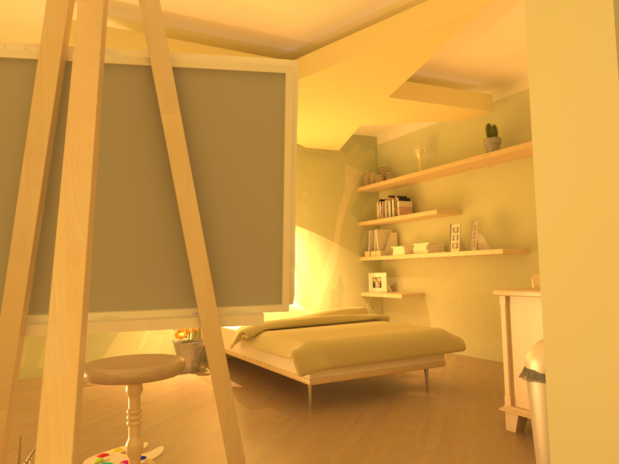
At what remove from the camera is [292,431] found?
2831 millimetres

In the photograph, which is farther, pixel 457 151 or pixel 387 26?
pixel 457 151

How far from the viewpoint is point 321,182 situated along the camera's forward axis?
235 inches

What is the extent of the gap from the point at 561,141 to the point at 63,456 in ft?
5.90

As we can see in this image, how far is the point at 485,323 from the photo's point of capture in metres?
4.83

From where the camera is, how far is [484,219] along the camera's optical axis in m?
4.86

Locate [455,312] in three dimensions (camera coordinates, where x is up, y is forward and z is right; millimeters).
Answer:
(-779, 5177, 1410)

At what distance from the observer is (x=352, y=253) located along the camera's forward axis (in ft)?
20.0

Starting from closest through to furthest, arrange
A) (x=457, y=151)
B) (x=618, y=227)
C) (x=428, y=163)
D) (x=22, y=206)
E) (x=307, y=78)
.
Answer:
(x=22, y=206)
(x=618, y=227)
(x=307, y=78)
(x=457, y=151)
(x=428, y=163)

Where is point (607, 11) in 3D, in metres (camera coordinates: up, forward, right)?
(0.72, 1.75, 0.97)

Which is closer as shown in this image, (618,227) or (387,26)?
(618,227)

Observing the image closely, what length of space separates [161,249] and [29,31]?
106 inches

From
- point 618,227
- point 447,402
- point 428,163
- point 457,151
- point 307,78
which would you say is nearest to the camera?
point 618,227

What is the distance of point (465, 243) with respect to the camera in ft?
16.6

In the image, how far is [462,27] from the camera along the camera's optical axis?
2.94 meters

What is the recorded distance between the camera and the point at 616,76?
172 cm

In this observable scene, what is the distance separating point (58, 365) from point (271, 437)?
6.94 feet

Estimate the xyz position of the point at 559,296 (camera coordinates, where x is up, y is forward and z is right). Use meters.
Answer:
(-0.23, 1.90, 0.89)

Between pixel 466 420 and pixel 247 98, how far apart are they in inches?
89.7

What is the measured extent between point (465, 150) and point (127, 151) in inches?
165

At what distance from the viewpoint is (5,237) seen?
1.39 m

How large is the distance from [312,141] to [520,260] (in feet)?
7.54

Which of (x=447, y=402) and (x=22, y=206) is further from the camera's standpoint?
(x=447, y=402)
